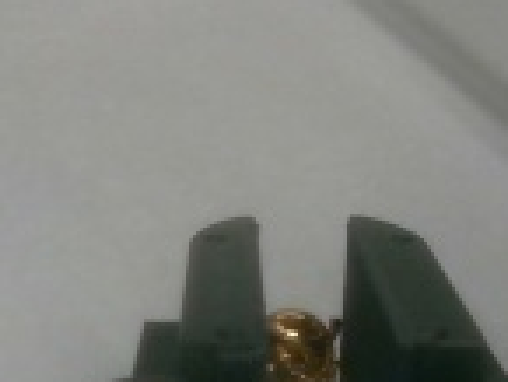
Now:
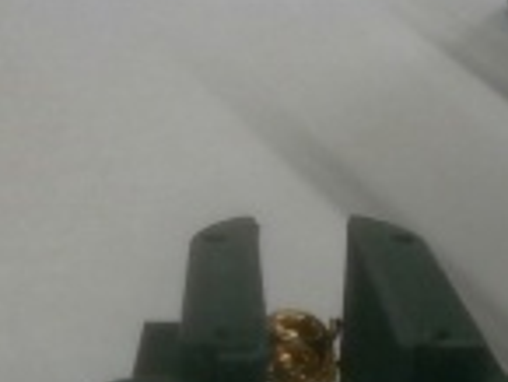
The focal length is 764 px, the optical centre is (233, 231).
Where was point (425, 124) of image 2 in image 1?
out of view
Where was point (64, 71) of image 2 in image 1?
out of view
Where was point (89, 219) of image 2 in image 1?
out of view
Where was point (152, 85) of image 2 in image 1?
out of view
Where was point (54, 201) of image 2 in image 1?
out of view
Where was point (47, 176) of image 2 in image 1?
out of view
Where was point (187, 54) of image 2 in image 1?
out of view
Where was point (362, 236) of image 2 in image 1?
on the gripper
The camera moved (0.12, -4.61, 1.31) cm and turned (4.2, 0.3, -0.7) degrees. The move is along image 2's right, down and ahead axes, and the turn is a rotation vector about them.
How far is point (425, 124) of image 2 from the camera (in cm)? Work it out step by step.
Same point in image 1: out of view, so can't triangulate
Depth ≈ 22.4 cm
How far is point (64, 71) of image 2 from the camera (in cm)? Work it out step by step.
Same point in image 1: out of view, so can't triangulate
Depth ≈ 23.5 cm
